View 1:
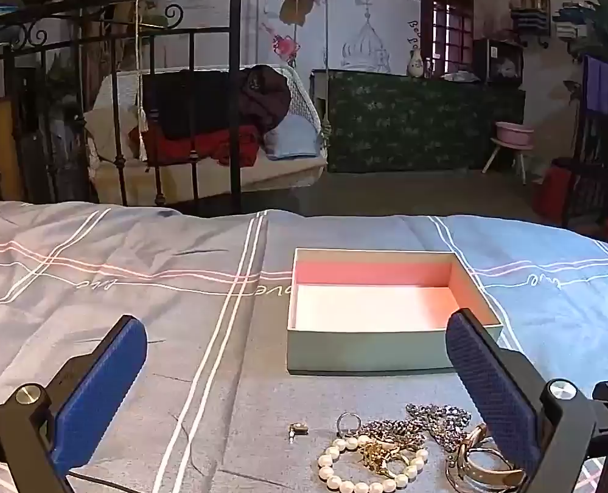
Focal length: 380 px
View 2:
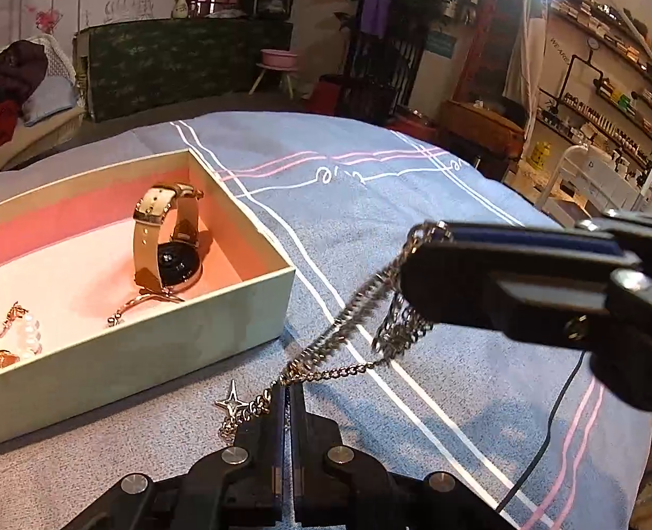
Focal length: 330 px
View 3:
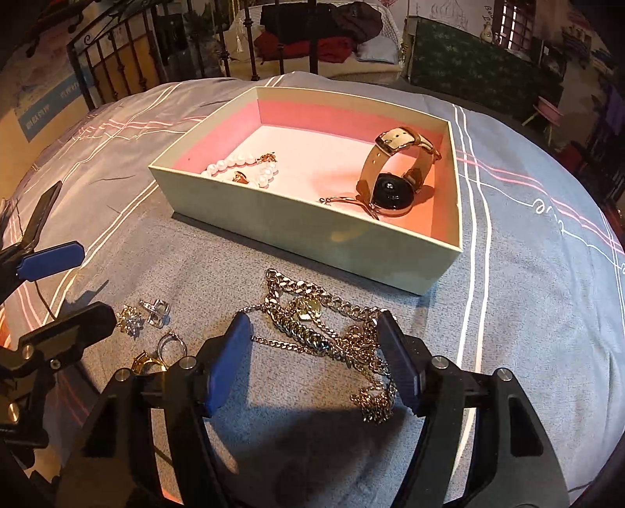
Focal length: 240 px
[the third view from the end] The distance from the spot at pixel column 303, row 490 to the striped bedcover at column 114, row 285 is 358 millimetres.
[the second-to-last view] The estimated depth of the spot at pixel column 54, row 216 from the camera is 169 millimetres.
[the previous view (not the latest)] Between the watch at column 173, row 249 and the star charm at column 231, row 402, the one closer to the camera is the star charm.
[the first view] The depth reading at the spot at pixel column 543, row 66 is 2497 millimetres.
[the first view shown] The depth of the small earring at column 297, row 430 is 261 millimetres.
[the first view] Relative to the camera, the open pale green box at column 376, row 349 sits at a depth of 313 millimetres.
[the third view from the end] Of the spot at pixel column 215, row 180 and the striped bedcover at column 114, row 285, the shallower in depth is the striped bedcover at column 114, row 285.
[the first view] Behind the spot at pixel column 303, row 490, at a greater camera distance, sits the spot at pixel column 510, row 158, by 2615 millimetres.
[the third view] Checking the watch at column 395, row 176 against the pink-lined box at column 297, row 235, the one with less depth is the pink-lined box.
